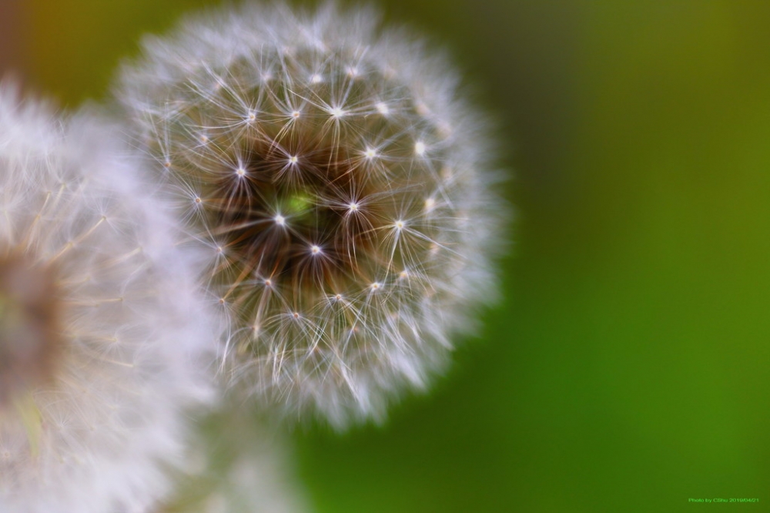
- the brown seed head core seen at (296,219) depth value (m): 0.054
- depth to the surface at (648,278) (m): 0.070
- depth reading for the surface at (664,196) (m): 0.070
